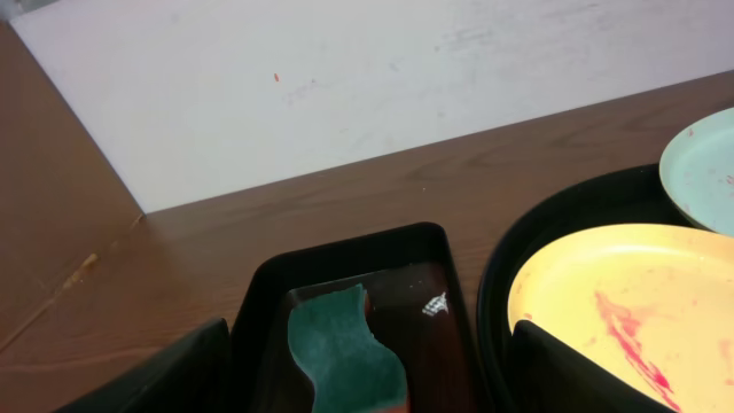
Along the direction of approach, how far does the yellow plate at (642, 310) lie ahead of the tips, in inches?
Around 5.0 in

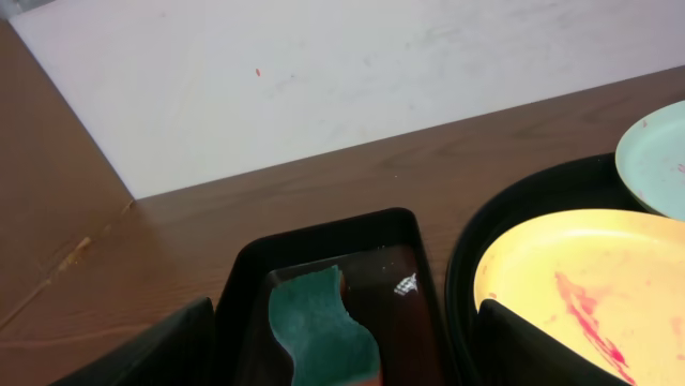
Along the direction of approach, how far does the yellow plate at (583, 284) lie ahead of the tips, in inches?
Around 5.3 in

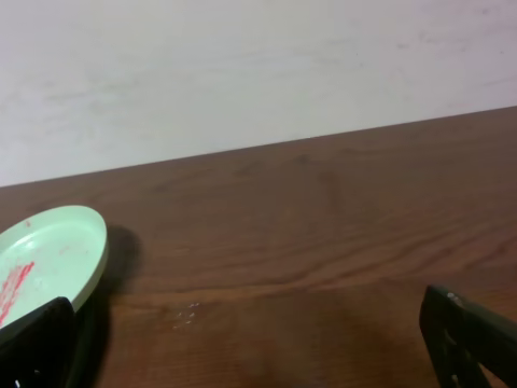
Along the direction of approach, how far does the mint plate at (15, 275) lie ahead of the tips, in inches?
Around 9.0 in

